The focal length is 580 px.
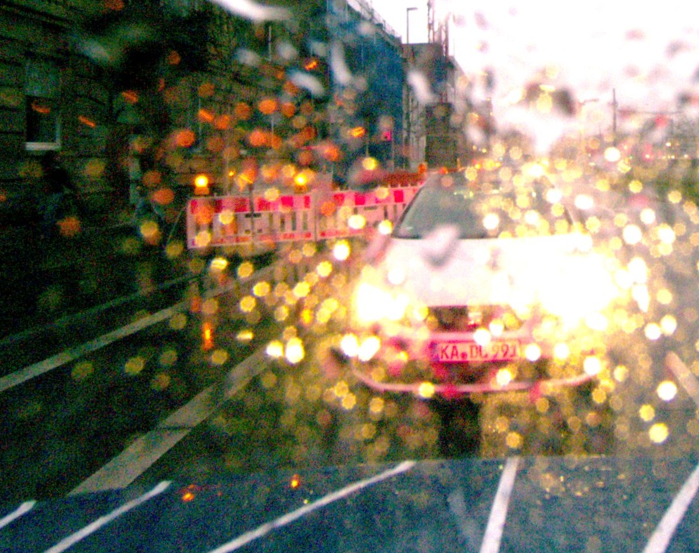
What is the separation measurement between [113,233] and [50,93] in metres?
3.15

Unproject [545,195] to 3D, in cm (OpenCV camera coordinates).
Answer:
(183, -72, 510)

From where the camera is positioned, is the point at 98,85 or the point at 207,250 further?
the point at 98,85

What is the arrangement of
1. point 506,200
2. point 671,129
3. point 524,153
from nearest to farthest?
1. point 506,200
2. point 524,153
3. point 671,129

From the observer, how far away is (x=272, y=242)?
11.6 metres

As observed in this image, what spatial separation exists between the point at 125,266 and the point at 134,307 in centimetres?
284

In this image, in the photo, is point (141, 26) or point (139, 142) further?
point (139, 142)

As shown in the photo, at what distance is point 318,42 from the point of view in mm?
25372

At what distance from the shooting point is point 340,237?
38.7ft

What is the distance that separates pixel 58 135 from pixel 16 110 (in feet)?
4.45

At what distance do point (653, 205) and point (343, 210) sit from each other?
34.2 ft

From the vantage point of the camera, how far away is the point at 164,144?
56.3 ft

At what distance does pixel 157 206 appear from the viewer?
14026 mm

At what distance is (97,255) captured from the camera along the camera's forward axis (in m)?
11.7

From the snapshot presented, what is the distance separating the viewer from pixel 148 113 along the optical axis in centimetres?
1705

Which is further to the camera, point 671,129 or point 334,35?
point 671,129

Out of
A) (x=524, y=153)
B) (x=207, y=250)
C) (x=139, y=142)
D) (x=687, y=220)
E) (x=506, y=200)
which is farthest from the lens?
(x=524, y=153)

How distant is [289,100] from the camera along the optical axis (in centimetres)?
2453

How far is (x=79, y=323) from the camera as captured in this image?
25.6 feet

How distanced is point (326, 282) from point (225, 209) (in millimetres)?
2250

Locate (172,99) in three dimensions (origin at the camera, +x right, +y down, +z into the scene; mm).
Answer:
(-4510, -4894, 17085)

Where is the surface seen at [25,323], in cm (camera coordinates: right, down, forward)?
(-334, 39, 787)

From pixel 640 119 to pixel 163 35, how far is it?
139 feet
